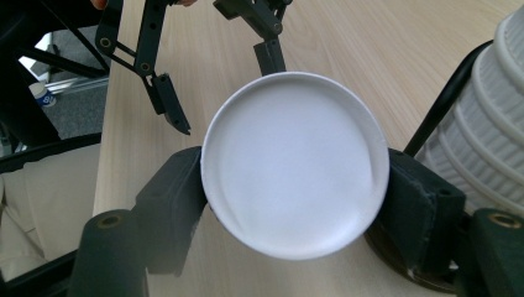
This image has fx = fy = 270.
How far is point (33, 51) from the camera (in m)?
1.118
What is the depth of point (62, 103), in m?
1.227
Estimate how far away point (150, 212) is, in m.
0.068
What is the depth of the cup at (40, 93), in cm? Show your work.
Physical size: about 12.9 cm
Endpoints: (32, 84), (51, 106)
Size in the image = sqrt((51 - 32)^2 + (106 - 84)^2) = 29 px
Distance from the camera = focal length * physical size / size in the image = 270 * 12.9 / 29 = 120.1 cm
